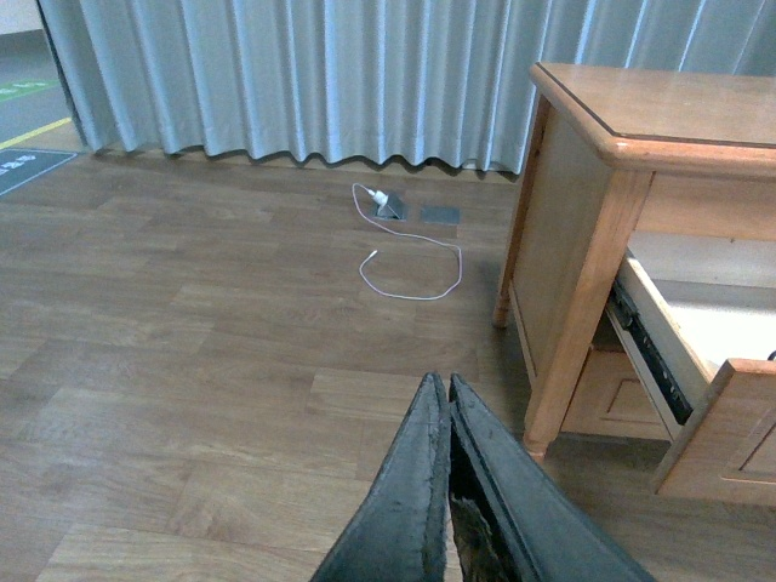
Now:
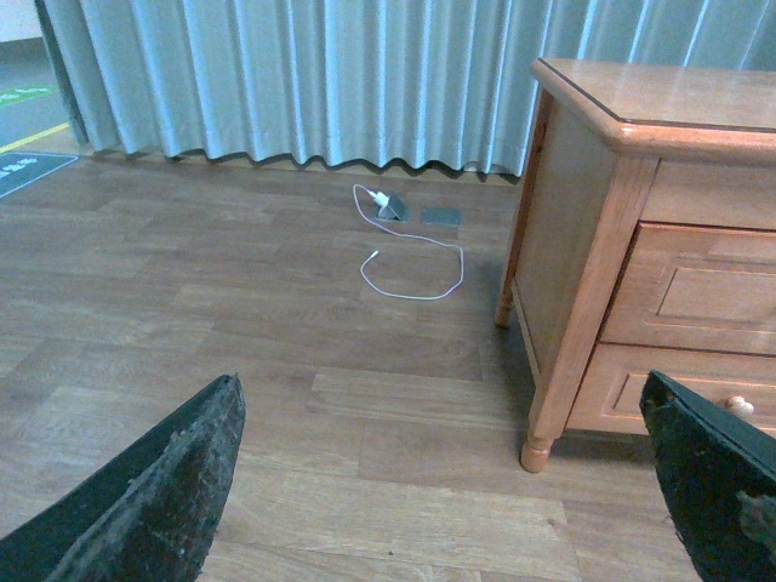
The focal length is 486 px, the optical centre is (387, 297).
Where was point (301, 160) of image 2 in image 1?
[300, 158]
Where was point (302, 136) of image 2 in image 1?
[301, 133]
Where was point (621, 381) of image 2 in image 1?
[615, 387]
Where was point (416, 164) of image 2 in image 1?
[415, 161]
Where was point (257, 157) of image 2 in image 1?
[256, 154]
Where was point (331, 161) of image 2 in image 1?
[330, 159]
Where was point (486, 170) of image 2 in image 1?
[485, 167]
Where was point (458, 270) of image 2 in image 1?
[457, 270]
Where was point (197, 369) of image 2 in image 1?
[197, 370]
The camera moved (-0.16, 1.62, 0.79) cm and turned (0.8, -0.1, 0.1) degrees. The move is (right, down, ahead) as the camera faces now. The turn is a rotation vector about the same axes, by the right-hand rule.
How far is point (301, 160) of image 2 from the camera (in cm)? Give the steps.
Match in image 1: (300, 158)
Lens distortion: small
Without the rotation = (300, 158) rotated by (-0.8, 0.1, -0.1) degrees = (301, 166)
Shift in y = 166 − 160 = 6 px, too small to triangulate
Depth ≈ 171.8 cm
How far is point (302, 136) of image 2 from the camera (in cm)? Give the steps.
Match in image 1: (301, 133)
Lens distortion: small
Without the rotation = (301, 133) rotated by (-0.8, 0.1, -0.1) degrees = (302, 141)
Shift in y = 141 − 136 = 5 px, too small to triangulate
Depth ≈ 167.5 cm
